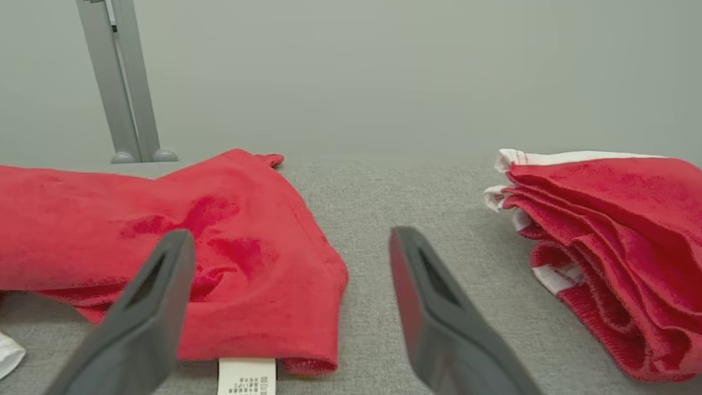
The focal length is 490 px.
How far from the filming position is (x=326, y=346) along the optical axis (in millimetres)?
225

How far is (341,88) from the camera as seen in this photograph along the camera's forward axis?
74.4 centimetres

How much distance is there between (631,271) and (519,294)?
0.064 meters

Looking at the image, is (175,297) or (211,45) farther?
(211,45)

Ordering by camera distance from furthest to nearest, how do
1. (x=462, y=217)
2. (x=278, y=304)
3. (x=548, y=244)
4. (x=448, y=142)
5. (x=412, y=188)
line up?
1. (x=448, y=142)
2. (x=412, y=188)
3. (x=462, y=217)
4. (x=548, y=244)
5. (x=278, y=304)

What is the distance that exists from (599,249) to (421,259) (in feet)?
0.598

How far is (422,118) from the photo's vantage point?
78.7cm

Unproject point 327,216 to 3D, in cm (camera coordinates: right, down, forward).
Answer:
(-1.8, 1.3, 34.6)

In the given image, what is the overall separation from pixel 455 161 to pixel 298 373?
27.6cm

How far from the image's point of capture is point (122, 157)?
0.744 m

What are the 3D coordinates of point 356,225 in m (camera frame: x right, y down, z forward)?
(0.003, 0.019, 0.338)

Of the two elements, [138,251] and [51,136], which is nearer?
[138,251]

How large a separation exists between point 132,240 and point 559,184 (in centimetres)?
23.5

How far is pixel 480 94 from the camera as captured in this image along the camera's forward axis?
78.3 centimetres

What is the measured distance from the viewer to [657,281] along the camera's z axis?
0.233 meters

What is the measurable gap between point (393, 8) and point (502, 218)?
444mm

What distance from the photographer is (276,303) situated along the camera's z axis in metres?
0.234

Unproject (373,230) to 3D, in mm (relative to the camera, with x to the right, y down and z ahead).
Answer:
(14, 22, 334)

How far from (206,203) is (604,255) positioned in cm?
22.1

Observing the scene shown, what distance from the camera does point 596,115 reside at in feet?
2.723

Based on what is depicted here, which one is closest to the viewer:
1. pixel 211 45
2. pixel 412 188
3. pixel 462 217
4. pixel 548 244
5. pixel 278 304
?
pixel 278 304

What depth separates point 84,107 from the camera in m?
0.695

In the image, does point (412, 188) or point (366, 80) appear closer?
point (412, 188)
